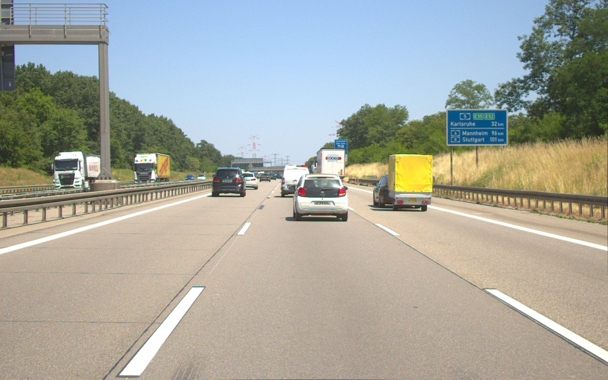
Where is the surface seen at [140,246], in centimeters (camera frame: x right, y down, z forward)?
(-307, 114, 2064)

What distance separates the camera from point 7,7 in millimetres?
48281

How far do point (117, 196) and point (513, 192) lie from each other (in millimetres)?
18882

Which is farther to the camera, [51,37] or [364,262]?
[51,37]

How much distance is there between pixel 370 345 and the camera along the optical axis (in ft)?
30.5

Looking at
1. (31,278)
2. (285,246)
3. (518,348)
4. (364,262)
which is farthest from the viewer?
(285,246)

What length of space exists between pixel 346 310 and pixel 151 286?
124 inches

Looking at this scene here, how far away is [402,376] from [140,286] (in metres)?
6.40

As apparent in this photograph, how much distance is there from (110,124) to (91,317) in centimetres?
3747

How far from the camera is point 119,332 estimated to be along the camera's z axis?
976 cm

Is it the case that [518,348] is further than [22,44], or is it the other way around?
[22,44]

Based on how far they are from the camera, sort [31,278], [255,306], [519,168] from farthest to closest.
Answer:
[519,168] → [31,278] → [255,306]

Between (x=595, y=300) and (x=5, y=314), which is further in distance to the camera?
(x=595, y=300)

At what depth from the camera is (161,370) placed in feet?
26.4

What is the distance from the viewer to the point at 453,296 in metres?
13.0

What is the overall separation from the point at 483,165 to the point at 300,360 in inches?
2586

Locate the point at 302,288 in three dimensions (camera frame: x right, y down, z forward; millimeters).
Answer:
(6, 1278, 13652)

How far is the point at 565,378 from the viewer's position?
7.86 meters

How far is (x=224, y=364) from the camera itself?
8.29 metres

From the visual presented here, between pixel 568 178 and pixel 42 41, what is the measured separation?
23933 millimetres

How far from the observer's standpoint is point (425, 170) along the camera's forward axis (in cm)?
4164

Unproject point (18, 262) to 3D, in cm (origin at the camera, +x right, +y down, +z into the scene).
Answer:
(-441, 118, 1690)

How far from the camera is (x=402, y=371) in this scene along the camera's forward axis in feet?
26.6
